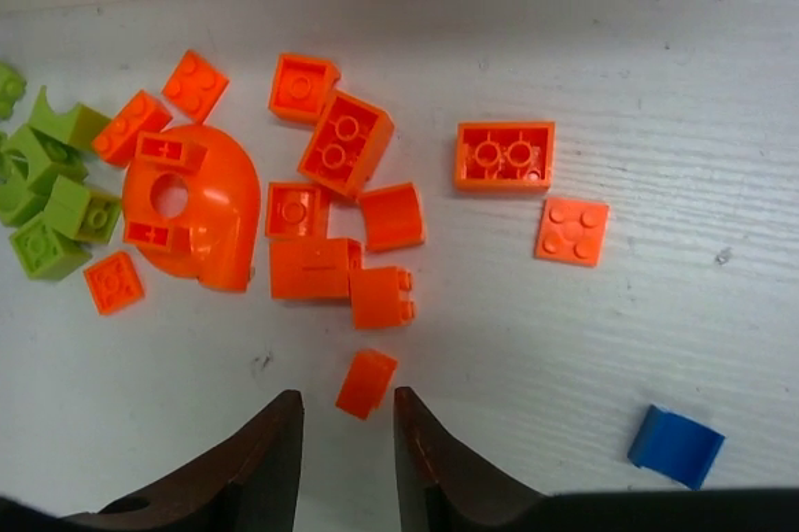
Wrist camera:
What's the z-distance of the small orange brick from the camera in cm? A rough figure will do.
15
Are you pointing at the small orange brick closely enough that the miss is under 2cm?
Yes.
